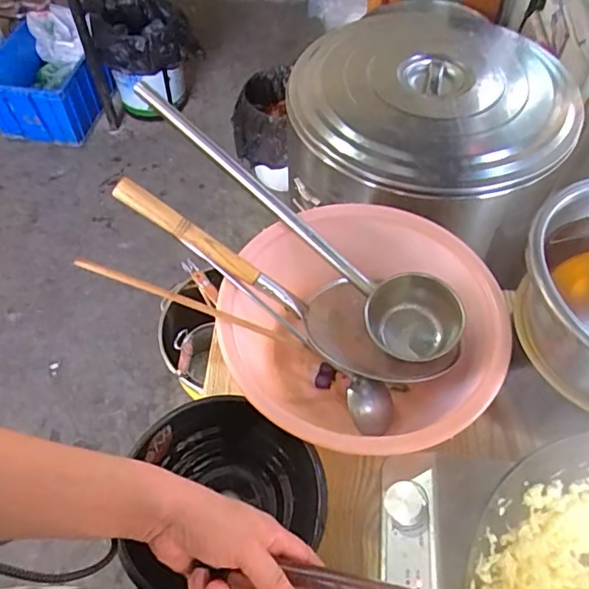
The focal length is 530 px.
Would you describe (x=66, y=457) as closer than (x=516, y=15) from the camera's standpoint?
Yes

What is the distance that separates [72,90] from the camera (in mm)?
2258

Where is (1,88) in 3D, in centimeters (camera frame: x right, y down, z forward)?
(-109.3, -77.0, 195.1)

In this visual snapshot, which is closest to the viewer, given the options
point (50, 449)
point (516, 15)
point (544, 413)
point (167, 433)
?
point (50, 449)

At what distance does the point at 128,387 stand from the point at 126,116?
1313mm

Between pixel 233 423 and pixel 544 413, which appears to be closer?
pixel 233 423

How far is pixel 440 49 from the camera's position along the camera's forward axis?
1135 mm

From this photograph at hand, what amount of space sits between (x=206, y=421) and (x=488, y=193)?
0.591 m

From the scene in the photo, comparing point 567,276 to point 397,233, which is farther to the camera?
point 397,233

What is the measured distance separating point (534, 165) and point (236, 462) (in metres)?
0.675

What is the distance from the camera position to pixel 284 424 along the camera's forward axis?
575 millimetres

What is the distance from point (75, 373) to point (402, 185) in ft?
3.820

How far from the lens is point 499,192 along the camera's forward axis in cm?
88.2

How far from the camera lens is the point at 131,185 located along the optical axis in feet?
2.042

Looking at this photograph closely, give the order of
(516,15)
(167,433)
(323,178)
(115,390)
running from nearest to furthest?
(167,433) < (323,178) < (115,390) < (516,15)

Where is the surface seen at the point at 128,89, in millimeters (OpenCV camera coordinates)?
(-686, -848, 2166)

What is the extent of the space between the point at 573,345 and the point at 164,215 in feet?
1.587

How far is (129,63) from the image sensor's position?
2.012m

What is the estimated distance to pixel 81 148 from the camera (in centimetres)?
211.6

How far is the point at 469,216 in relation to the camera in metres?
0.912

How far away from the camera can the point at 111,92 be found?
2.172 m

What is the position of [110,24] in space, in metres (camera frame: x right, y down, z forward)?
(-0.779, -1.142, 2.212)

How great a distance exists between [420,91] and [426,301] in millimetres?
464
